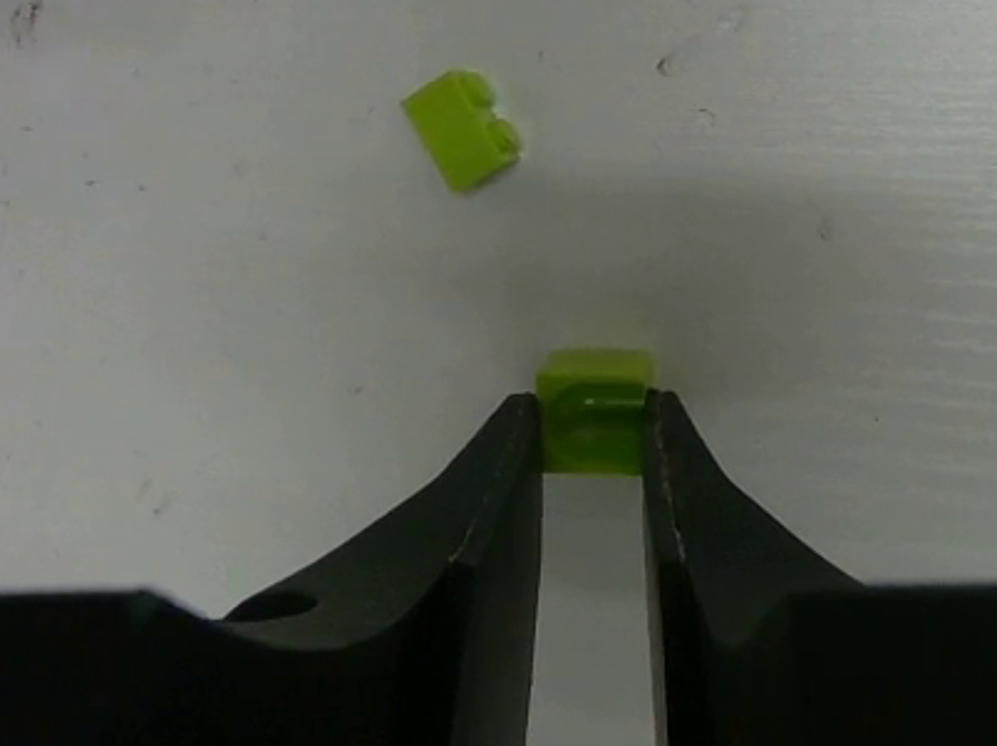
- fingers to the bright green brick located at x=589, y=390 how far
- About 0.6 cm
